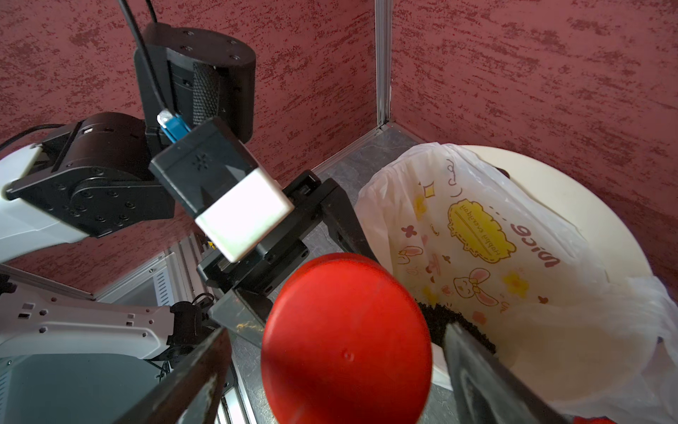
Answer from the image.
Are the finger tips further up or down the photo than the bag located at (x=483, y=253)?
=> down
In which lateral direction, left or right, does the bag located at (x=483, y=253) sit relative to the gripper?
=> right
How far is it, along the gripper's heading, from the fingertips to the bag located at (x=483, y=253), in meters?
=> around 0.233 meters
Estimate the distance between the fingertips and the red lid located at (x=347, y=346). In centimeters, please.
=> around 0.9 centimeters
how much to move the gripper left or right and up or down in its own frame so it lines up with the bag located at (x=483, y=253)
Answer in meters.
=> 0.224 meters right, then 0.132 meters down
